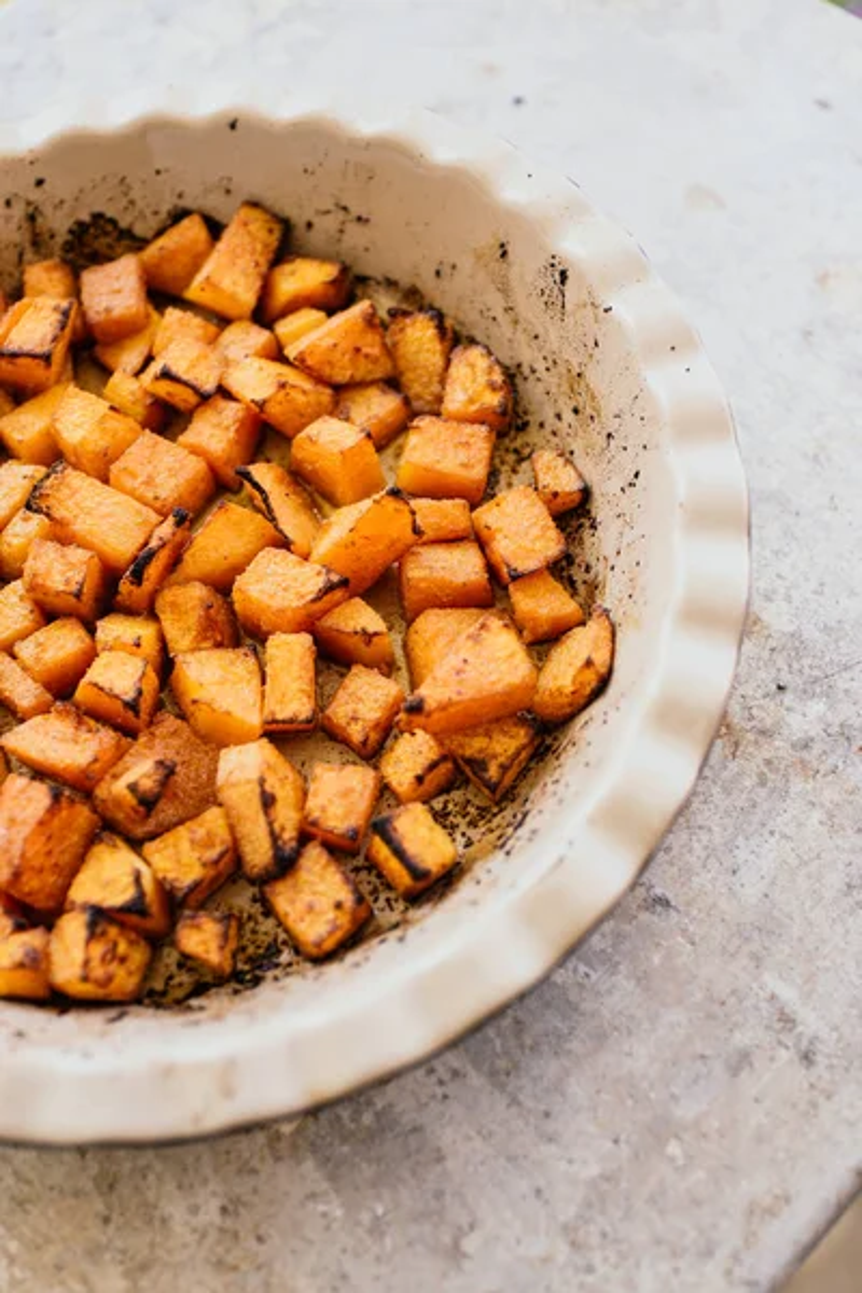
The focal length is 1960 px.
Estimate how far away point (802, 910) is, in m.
0.477
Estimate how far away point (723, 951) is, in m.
0.471
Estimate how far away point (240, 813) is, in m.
0.458
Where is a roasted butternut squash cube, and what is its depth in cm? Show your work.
Location: (261, 807)
Edge pixels: (253, 742), (274, 878)
Span in the image = √((274 - 253)² + (878 - 742)²) = 138 px
Actual span ≈ 3.2 cm
Depth = focal length · actual span / span in the image = 1960 · 3.2 / 138 = 45.4 cm
